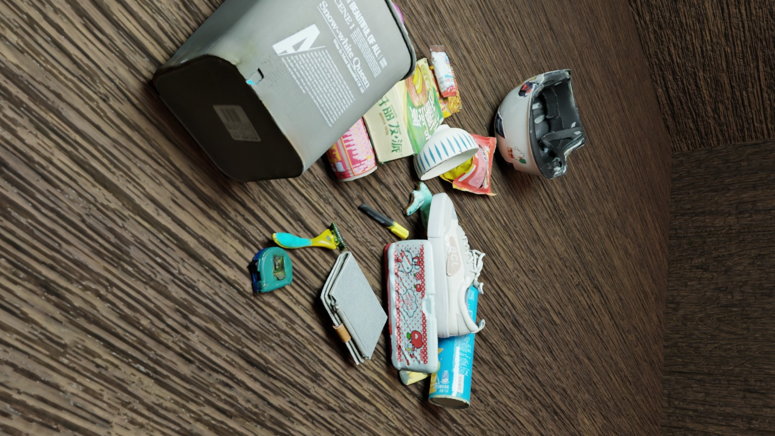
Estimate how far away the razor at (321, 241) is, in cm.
73.8
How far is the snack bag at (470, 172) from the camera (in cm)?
112.3
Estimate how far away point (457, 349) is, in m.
0.93
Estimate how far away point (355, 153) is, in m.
0.76
